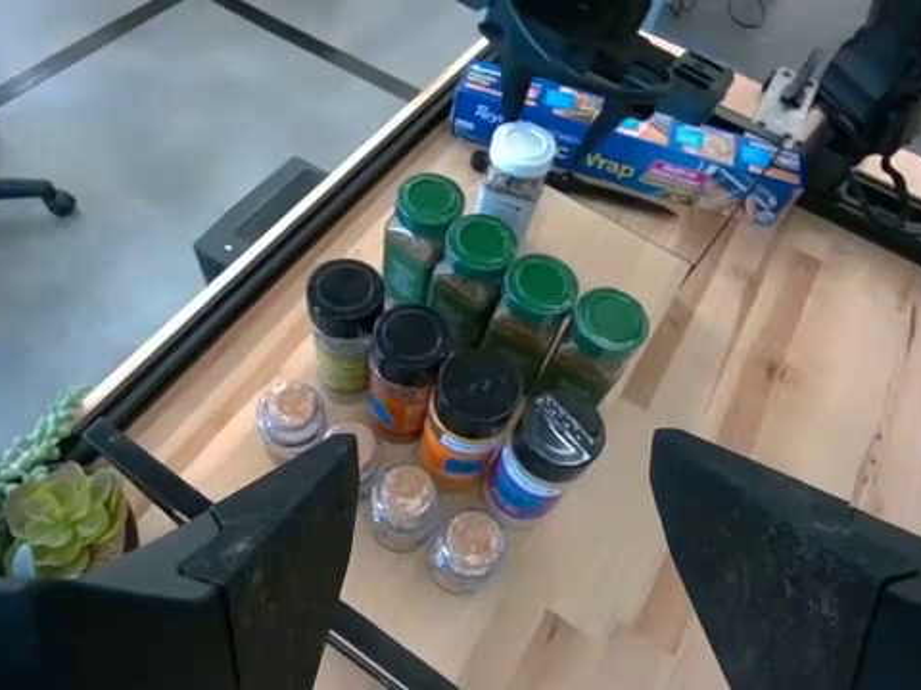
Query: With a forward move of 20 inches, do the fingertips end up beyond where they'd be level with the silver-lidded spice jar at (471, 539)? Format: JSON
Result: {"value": true}
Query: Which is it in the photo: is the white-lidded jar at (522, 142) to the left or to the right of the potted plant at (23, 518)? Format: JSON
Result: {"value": "right"}
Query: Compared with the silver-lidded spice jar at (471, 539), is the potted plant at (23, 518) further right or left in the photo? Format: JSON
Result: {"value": "left"}
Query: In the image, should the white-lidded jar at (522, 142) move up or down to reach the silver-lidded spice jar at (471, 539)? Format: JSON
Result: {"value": "down"}
